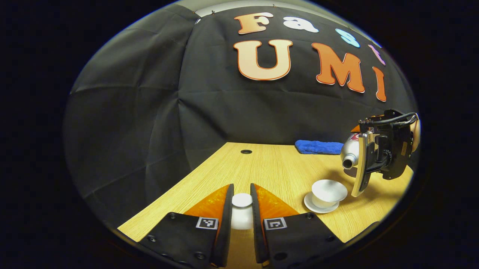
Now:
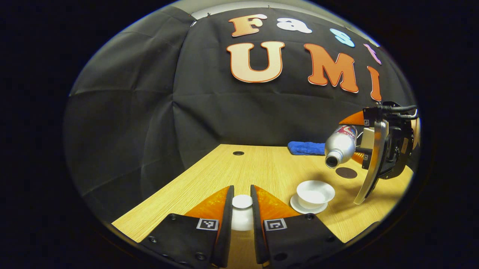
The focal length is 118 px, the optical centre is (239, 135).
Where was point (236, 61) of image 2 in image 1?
[243, 58]
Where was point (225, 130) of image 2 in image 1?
[233, 128]
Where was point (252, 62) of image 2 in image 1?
[260, 60]
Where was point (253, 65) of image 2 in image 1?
[261, 63]
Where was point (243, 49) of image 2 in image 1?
[251, 47]
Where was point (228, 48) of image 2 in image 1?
[235, 45]
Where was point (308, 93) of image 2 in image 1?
[316, 92]
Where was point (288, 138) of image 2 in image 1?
[296, 137]
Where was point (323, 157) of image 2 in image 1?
[331, 157]
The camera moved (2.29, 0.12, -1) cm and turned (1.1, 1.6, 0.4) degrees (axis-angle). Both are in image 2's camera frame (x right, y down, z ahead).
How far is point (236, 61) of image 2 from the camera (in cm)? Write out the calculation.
In image 1: (243, 58)
Lens distortion: too large to triangulate
Depth by eye ≈ 53.4 cm
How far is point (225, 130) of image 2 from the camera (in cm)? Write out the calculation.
In image 1: (233, 128)
Lens distortion: small
Corrected for the turn = (233, 128) rotated by (-1.1, -1.6, -0.4) degrees = (230, 130)
Shift in x = 230 - 225 = 5 px, too small to triangulate
Depth by eye ≈ 65.7 cm
